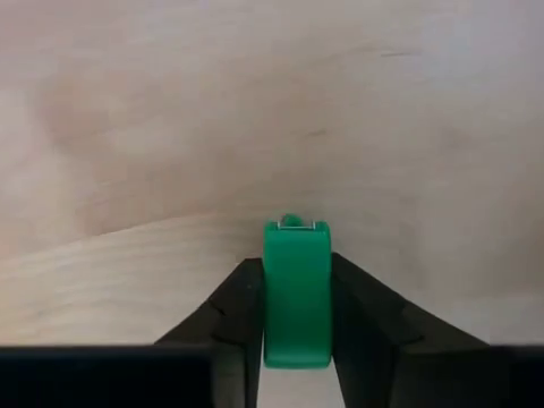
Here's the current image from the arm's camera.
1. The surface at <94, 61>: how much farther than the surface at <226, 314>?
1: 35 mm
2: 76 mm
3: 16 mm
4: 162 mm
1
2. For this image, determine the depth of the surface at <108, 245>.
1: 81 mm
2: 117 mm
2
3. Report the depth value at the surface at <513, 125>.
1: 374 mm
2: 192 mm
3: 99 mm
3
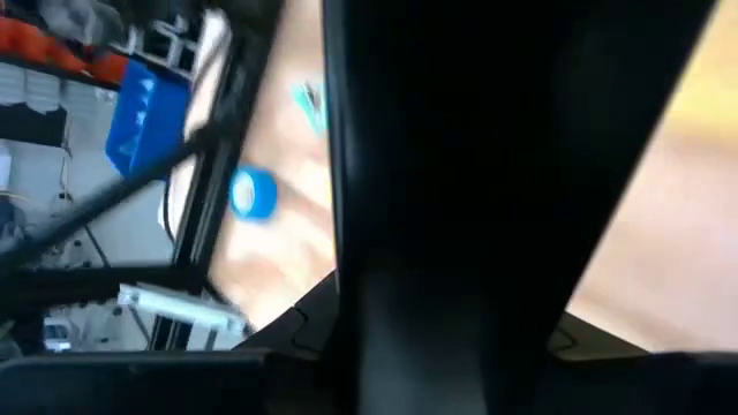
4. The surface at <213, 264>: how much farther than the surface at <107, 40>?
1: 540 mm
2: 272 mm
3: 1072 mm
4: 2127 mm
2
5. For this image, determine the depth of the surface at <134, 128>.
1: 2041 mm
2: 3267 mm
3: 1274 mm
1
6. Report the depth value at the surface at <120, 268>.
1: 936 mm
2: 214 mm
3: 448 mm
3
